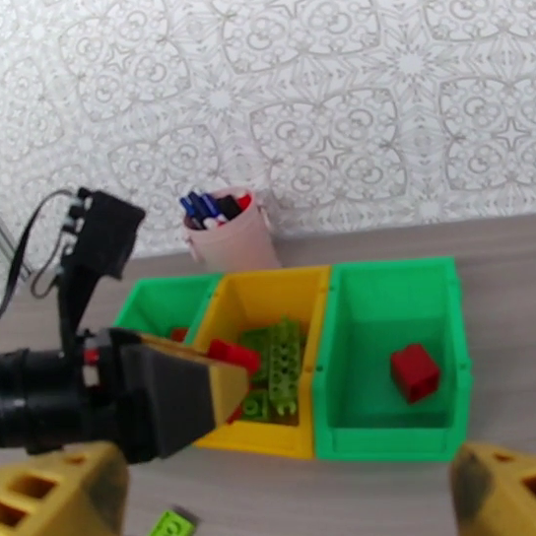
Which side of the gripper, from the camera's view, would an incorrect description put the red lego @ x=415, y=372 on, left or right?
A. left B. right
A
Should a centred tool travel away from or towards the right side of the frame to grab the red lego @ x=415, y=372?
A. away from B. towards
B
